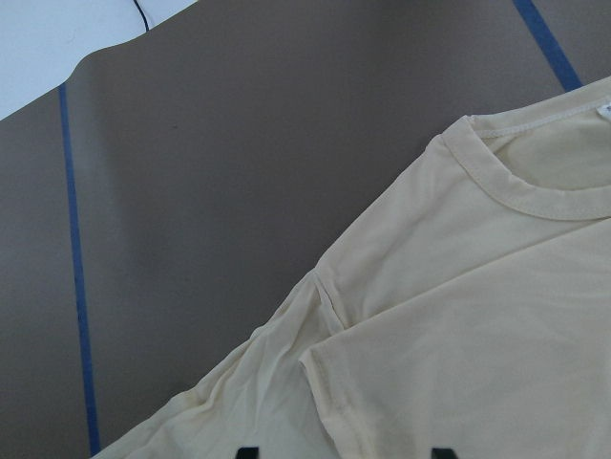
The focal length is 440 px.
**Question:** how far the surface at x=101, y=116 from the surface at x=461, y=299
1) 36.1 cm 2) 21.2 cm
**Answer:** 1

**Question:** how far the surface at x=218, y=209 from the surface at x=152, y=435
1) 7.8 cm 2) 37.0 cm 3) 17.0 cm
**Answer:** 3

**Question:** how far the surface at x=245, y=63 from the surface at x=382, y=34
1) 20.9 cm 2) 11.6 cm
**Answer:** 2

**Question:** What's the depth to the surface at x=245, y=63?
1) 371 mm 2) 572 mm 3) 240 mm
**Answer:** 1

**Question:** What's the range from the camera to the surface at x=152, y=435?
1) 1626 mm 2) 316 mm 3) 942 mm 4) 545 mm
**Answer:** 2

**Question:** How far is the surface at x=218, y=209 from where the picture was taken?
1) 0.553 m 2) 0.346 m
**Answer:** 2

